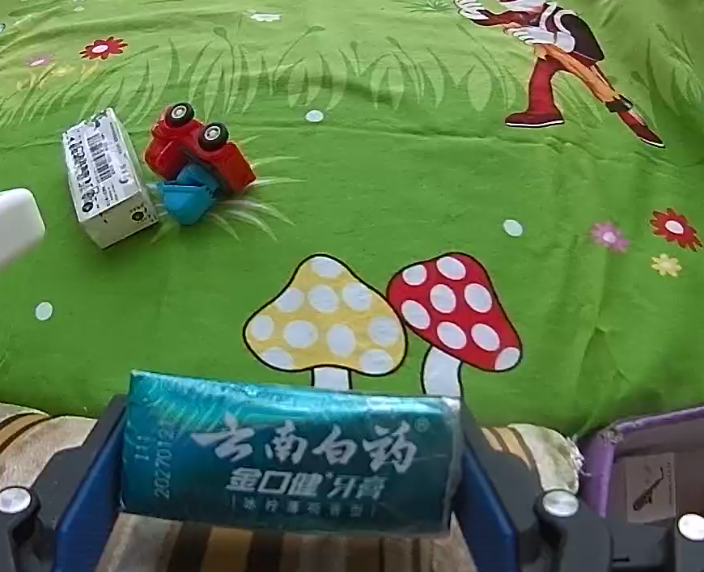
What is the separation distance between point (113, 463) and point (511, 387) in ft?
0.509

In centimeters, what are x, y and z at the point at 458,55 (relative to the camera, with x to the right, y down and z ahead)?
(7.6, -15.5, 30.8)

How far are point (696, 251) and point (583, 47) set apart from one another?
0.191 m

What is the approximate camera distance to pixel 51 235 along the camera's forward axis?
0.223 metres

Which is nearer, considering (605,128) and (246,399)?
(246,399)

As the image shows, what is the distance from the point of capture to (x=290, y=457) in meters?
0.092

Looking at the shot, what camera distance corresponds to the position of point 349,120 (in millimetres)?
268

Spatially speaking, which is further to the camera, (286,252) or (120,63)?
(120,63)

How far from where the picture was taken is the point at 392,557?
10.9 cm

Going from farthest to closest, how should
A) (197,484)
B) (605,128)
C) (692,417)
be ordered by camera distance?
(605,128)
(692,417)
(197,484)

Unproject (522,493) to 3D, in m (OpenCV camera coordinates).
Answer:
(0.032, 0.038, 0.083)

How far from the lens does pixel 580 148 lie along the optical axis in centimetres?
26.6

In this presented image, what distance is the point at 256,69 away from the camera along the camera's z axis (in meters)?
0.292

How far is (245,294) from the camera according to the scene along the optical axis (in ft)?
0.697

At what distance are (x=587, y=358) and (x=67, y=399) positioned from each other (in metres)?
0.223

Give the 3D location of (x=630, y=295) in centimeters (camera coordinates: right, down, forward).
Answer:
(13.6, 0.6, 21.4)

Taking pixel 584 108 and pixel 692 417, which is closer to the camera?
pixel 692 417

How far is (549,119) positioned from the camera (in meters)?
0.277

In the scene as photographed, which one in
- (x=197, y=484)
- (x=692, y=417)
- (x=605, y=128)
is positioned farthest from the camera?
(x=605, y=128)

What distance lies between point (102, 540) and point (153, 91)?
0.277 m

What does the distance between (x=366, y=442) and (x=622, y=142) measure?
0.273 meters

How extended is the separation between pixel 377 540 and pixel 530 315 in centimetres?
13.1

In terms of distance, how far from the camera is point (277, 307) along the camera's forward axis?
0.210m
